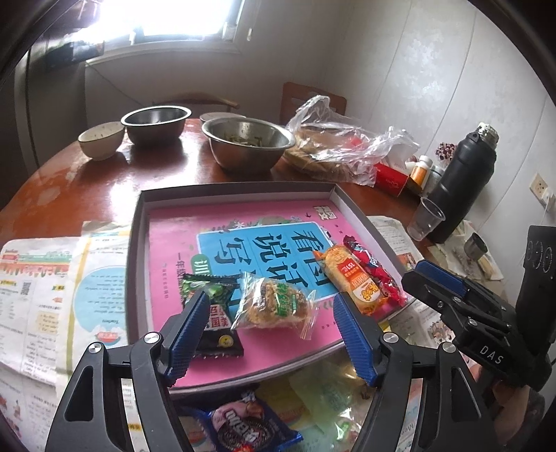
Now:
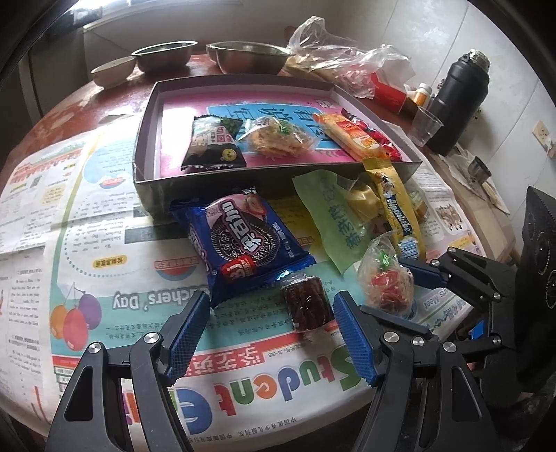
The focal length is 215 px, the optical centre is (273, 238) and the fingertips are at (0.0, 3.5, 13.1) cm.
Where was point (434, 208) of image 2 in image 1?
[426, 329]
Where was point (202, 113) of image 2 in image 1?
[192, 245]
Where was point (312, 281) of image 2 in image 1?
out of view
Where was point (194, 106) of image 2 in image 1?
[183, 228]
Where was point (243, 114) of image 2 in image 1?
[237, 250]
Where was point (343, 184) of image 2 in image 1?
[336, 365]
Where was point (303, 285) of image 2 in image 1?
out of view
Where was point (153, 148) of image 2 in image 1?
[143, 298]
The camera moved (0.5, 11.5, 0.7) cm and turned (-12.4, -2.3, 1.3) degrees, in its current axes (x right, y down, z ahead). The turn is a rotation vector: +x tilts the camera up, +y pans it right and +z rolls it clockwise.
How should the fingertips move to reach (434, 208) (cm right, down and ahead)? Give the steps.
Same point in image 1: (426, 329)
Lens distortion: too large to triangulate
Depth ~ 23.5 cm
Right of the camera ~ 22.4 cm
Down from the camera ~ -4.1 cm
From the fingertips = (right, down, depth) - fingertips = (22.4, -4.1, 23.5) - (0.0, 3.5, 13.1) = (22.4, -7.6, 10.4) cm
Between the fingers? no
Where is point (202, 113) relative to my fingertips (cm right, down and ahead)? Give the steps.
Same point in image 1: (192, 245)
Lens distortion: too large to triangulate
Depth ~ 22.1 cm
Right of the camera ~ -8.7 cm
Down from the camera ~ -15.4 cm
From the fingertips = (right, down, depth) - fingertips = (-8.7, -15.4, 22.1) - (0.0, 3.5, 13.1) = (-8.7, -18.9, 9.0) cm
Between the fingers? no
